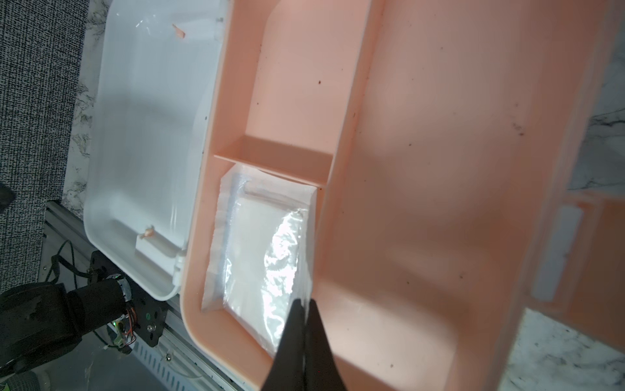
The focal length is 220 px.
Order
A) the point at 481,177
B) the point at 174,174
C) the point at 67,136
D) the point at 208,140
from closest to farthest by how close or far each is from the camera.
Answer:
the point at 481,177 → the point at 208,140 → the point at 174,174 → the point at 67,136

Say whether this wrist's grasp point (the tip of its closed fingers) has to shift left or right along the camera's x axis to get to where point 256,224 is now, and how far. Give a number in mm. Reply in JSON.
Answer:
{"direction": "left", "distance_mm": 28}

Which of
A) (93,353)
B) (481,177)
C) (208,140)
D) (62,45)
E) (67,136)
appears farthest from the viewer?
(67,136)

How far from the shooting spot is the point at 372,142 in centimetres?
10.5

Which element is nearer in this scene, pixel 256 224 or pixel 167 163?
pixel 256 224

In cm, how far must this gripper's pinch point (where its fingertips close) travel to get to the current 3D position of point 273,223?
4.6

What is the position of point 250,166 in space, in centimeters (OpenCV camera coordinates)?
(-3.0, -1.2, 12.2)

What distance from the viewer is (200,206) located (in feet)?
0.41

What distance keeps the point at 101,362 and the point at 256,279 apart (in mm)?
501

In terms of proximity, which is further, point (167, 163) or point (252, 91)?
point (167, 163)

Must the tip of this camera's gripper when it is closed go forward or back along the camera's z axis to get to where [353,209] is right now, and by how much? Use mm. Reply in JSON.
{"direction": "forward", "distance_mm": 19}

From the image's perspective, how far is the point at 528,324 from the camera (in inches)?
6.85

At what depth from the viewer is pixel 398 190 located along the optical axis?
105 millimetres

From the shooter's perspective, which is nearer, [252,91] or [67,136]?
[252,91]

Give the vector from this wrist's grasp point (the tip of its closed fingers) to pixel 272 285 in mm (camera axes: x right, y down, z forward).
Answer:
(-19, 2, 34)

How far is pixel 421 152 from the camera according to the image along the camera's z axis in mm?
99

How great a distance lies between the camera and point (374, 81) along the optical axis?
103 mm

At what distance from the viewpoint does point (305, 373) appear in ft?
0.20

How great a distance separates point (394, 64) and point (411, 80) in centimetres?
1.1

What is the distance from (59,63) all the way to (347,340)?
2.309 ft

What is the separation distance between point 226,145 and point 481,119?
12.3 cm

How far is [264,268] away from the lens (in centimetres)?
12.9

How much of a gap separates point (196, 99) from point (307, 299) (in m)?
0.14

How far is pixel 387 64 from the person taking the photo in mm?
101

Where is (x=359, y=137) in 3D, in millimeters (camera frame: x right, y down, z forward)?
(27, -24, 107)

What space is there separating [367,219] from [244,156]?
0.08 meters

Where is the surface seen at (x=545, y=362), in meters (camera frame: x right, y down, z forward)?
(0.188, 0.126, 0.170)
